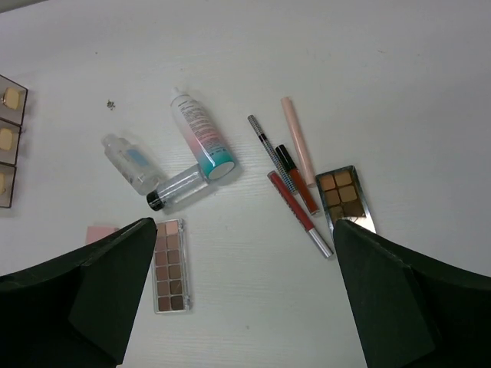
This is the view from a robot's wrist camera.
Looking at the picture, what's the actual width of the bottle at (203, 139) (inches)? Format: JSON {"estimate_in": 1.7}
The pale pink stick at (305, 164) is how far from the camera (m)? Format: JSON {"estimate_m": 0.398}
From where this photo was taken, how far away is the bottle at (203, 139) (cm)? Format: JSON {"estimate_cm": 40.6}
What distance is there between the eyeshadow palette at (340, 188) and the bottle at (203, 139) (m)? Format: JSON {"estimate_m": 0.189}
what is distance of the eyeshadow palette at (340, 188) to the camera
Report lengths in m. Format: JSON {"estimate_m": 0.382}
